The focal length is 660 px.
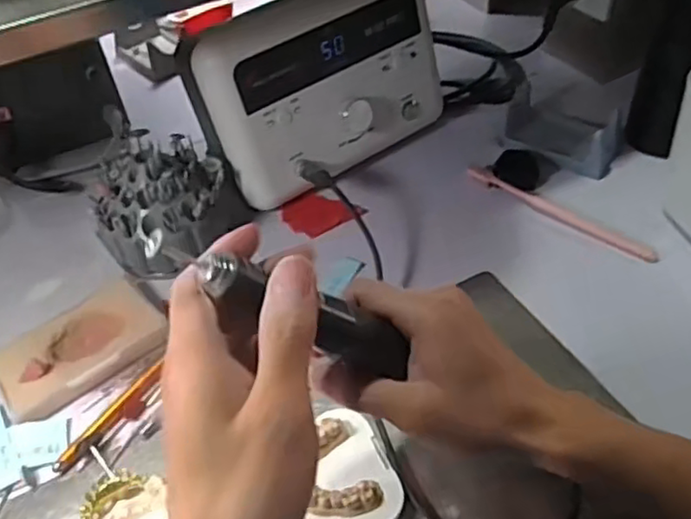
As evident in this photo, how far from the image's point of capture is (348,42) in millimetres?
541

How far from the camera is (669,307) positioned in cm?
49.4

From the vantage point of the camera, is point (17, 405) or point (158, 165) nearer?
point (17, 405)

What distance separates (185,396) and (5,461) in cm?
26.9

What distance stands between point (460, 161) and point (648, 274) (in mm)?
187

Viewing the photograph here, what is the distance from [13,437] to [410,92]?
41.9 cm

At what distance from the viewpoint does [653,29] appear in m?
0.55

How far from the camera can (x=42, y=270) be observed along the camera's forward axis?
1.791 ft

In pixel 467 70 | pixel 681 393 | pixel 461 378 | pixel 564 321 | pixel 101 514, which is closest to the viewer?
pixel 461 378

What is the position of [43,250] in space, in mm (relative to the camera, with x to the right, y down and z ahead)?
(-259, -8, 565)

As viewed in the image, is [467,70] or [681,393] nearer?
[681,393]

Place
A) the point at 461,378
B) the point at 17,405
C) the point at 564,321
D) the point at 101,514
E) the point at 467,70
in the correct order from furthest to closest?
the point at 467,70 → the point at 564,321 → the point at 17,405 → the point at 101,514 → the point at 461,378

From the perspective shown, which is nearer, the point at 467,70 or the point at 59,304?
the point at 59,304

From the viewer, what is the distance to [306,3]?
543mm

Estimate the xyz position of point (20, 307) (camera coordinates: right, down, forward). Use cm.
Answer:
(-25.4, 3.8, 51.4)

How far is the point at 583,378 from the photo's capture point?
44.7 cm

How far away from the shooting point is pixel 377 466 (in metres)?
0.40

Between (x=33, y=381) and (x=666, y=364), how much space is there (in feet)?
1.52

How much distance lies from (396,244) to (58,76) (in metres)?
0.36

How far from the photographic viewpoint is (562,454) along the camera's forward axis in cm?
31.0

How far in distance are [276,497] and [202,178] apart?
0.35 meters

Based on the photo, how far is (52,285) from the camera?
528 millimetres

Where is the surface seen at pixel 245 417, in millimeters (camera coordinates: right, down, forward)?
(-35, 55, 229)
